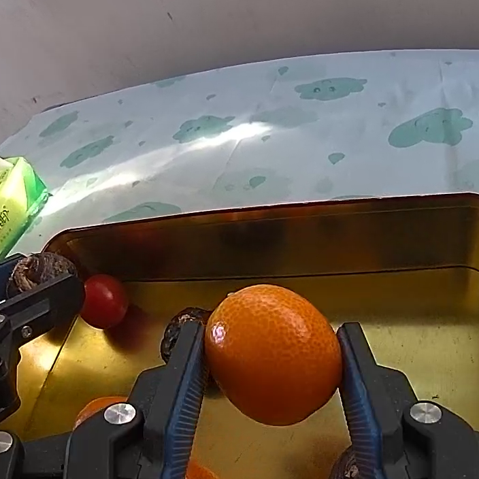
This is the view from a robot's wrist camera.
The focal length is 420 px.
Quick one: is the orange at (271,346) under 2.4 inches wide?
a. Yes
b. No
-> a. Yes
Work out which of the red cherry tomato and the orange at (271,346) is closer to the camera.
a. the red cherry tomato
b. the orange
-> b. the orange
